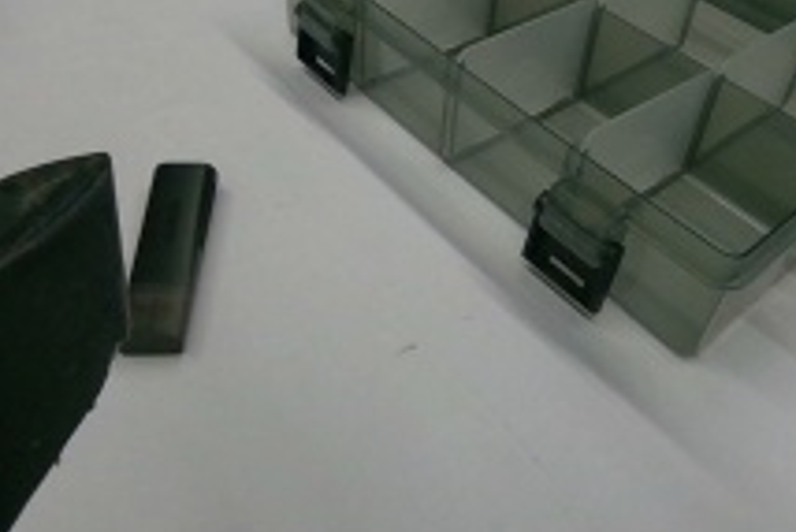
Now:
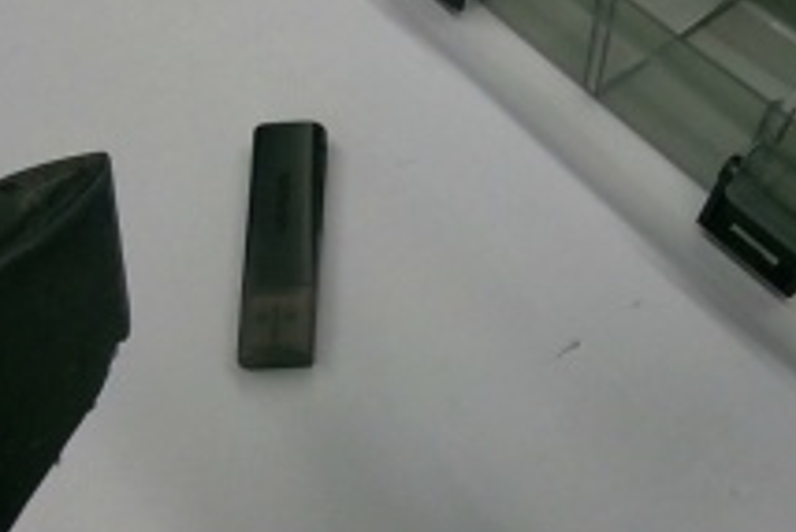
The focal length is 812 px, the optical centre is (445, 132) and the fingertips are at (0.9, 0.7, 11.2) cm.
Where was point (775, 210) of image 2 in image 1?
[574, 230]
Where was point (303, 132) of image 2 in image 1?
[196, 171]
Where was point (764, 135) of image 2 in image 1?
[567, 172]
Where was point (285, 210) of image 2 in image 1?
[172, 228]
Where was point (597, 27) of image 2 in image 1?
[447, 100]
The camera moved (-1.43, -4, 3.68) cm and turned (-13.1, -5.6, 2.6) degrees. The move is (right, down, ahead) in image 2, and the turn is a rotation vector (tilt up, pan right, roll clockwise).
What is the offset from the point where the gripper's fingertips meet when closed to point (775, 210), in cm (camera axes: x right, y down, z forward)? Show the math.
Same point in image 1: (574, 230)
Lens distortion: small
Without the rotation = (574, 230) rotated by (13.1, 5.6, -2.6) degrees = (657, 36)
Disparity in y = 36 - 210 = -174 px
Pixels from centre = 36 - 132 = -96 px
Depth = (focal length × move down - pixels from centre × move ahead) / disparity = (812 × (-4) - (-96) × 3.68) / (-174) = (-3248 - (-353.28)) / (-174) = -2894.72 / (-174) = 16.6 cm
Right of the camera = (x - centre x) × depth / focal length = (775 - 445) × 16.6 / 812 = 6.7 cm
Down from the camera = (y - centre y) × depth / focal length = (210 - 132) × 16.6 / 812 = 1.6 cm
Offset = (right, down, depth) - fingertips = (6.7, 1.6, 16.6) - (0.9, 0.7, 11.2) = (5.8, 0.9, 5.4) cm
Between the fingers? no
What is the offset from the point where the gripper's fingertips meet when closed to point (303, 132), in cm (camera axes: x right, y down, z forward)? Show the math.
Same point in image 1: (196, 171)
Lens distortion: small
Without the rotation = (196, 171) rotated by (13.1, 5.6, -2.6) degrees = (276, -6)
Disparity in y = -6 - 132 = -138 px
Pixels from centre = -6 - 132 = -138 px
Depth = (focal length × move down - pixels from centre × move ahead) / disparity = (812 × (-4) - (-138) × 3.68) / (-138) = (-3248 - (-507.84)) / (-138) = -2740.16 / (-138) = 19.9 cm
Right of the camera = (x - centre x) × depth / focal length = (303 - 445) × 19.9 / 812 = -3.5 cm
Down from the camera = (y - centre y) × depth / focal length = (132 - 132) × 19.9 / 812 = 0.0 cm
Offset = (right, down, depth) - fingertips = (-3.5, 0.0, 19.9) - (0.9, 0.7, 11.2) = (-4.4, -0.7, 8.7) cm
Between the fingers? no
